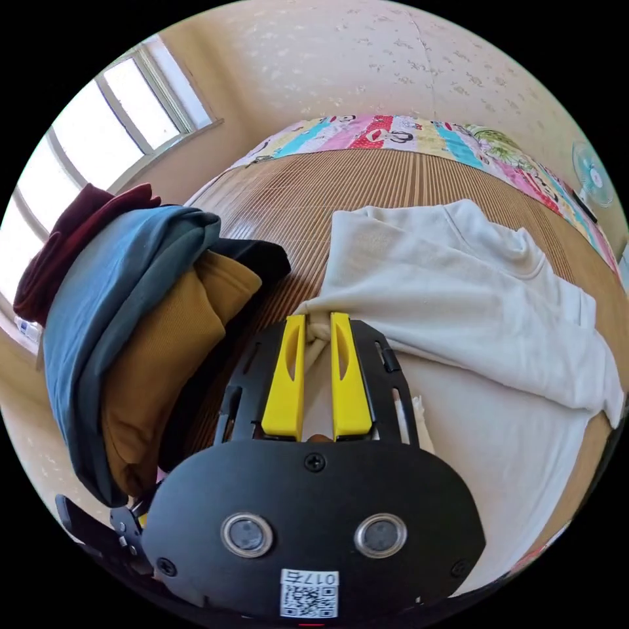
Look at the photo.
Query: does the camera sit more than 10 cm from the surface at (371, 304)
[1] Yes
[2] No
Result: 1
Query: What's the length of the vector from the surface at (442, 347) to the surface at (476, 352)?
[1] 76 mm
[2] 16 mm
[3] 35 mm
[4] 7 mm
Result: 3
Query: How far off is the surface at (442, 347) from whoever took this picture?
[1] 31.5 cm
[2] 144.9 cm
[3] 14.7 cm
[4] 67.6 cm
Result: 3
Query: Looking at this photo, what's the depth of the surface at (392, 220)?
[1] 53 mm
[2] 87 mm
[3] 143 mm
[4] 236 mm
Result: 4
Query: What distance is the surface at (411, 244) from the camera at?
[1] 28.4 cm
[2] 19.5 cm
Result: 2
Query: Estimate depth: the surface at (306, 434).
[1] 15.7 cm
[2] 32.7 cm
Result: 1
